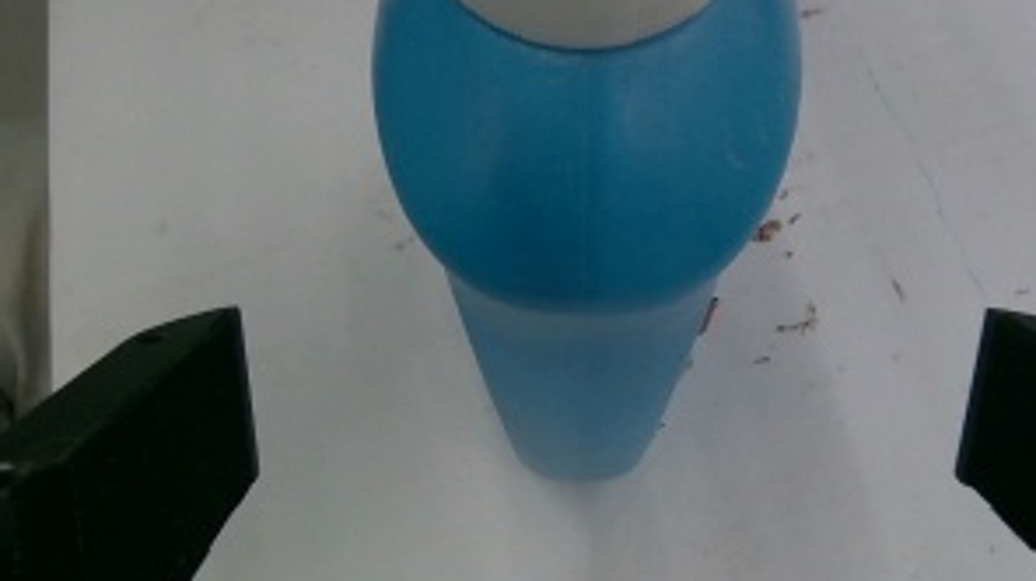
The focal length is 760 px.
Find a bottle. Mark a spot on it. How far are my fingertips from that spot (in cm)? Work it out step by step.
Where the fingertips would meet: at (594, 337), depth ~ 11.2 cm
Bottle: at (582, 71), depth ~ 7.4 cm
Ahead = object depth - fingertip depth = 7.4 - 11.2 = -3.8 cm
Right of the fingertips ~ -0.4 cm
Down from the fingertips ~ -2.8 cm
Straight-line distance = sqrt(ahead**2 + right**2 + down**2) = sqrt((-3.8)**2 + (-0.4)**2 + (-2.8)**2) = 4.7 cm
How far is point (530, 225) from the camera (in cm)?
8.3
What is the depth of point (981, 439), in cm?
9.3
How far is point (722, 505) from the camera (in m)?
0.223
